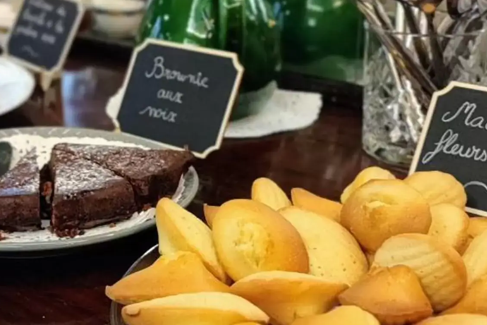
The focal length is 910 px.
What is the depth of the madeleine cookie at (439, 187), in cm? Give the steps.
Opposite edges: (405, 182), (463, 187)
Physical size ~ 3.8 cm
Size in the image = sqrt((463 - 405)**2 + (187 - 182)**2) = 58 px
Distance from the camera = focal length * physical size / size in the image = 910 * 3.8 / 58 = 59.6 cm
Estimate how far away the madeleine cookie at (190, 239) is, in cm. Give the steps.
Opposite edges: (161, 199), (223, 281)
Physical size ~ 6.1 cm
Size in the image = sqrt((223 - 161)**2 + (281 - 199)**2) = 103 px
Distance from the camera = focal length * physical size / size in the image = 910 * 6.1 / 103 = 53.9 cm
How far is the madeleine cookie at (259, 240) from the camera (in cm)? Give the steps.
Opposite edges: (213, 242), (303, 242)
Physical size ~ 5.0 cm
Size in the image = 303 - 213 = 90 px
Distance from the camera = focal length * physical size / size in the image = 910 * 5.0 / 90 = 50.6 cm
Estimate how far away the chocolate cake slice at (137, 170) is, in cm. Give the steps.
Opposite edges: (50, 162), (186, 171)
Physical size ~ 9.8 cm
Size in the image = sqrt((186 - 50)**2 + (171 - 162)**2) = 136 px
Distance from the camera = focal length * physical size / size in the image = 910 * 9.8 / 136 = 65.6 cm
